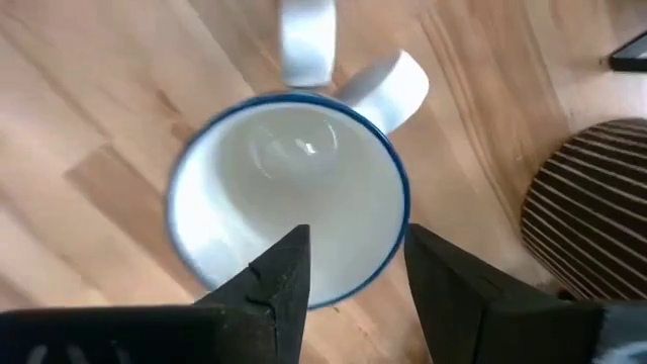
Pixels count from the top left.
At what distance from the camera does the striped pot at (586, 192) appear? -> 0.195 m.
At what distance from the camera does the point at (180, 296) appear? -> 0.249 m.
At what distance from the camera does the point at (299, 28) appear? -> 0.103 m.
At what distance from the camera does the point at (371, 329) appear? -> 0.277 m.
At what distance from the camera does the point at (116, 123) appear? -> 0.200 m.
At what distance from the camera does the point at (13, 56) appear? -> 0.183 m.
